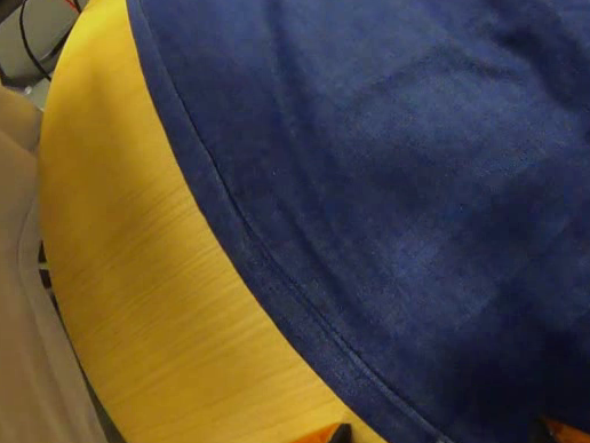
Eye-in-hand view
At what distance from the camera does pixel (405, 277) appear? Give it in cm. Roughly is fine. 12 centimeters
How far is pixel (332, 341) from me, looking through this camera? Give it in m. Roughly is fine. 0.12 meters
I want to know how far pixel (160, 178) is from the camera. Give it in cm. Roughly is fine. 17 centimeters
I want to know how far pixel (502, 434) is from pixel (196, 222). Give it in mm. 156 millimeters
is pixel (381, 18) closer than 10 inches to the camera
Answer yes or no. yes
